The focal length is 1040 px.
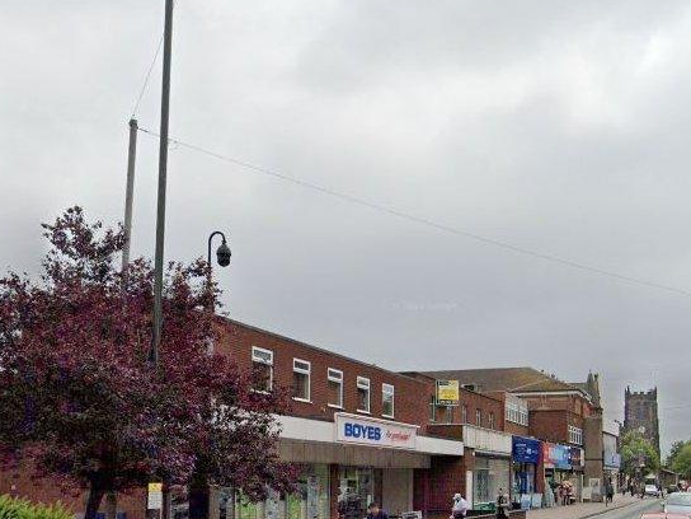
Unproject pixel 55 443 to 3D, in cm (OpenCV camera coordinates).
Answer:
(-409, 260, 1502)

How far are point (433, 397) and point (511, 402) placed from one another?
56.2 feet

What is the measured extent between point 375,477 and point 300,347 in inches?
303

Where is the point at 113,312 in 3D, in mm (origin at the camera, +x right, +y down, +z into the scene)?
(-3512, 806, 16133)

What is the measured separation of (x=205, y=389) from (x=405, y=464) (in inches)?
902

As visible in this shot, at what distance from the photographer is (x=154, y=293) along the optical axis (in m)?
15.8

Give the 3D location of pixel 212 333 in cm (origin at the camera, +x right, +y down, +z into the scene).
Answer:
(-226, 127, 1800)

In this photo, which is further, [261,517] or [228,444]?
[261,517]

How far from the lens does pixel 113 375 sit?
47.3 ft

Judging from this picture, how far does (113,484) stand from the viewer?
53.5ft

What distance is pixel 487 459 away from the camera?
50.7 m

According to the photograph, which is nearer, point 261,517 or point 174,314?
point 174,314

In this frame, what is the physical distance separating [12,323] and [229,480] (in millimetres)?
4164

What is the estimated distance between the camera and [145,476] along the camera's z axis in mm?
16157

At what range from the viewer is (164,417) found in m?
15.5

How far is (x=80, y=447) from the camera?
14833 millimetres

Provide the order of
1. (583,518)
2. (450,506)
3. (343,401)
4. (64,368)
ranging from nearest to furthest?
(64,368) → (343,401) → (450,506) → (583,518)

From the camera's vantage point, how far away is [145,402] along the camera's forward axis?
14887mm

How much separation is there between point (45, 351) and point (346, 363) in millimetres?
22203

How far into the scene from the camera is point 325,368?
34.3m

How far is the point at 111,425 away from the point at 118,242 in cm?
326

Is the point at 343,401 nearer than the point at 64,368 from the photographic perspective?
No

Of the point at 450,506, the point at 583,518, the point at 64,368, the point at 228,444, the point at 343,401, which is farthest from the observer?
the point at 583,518
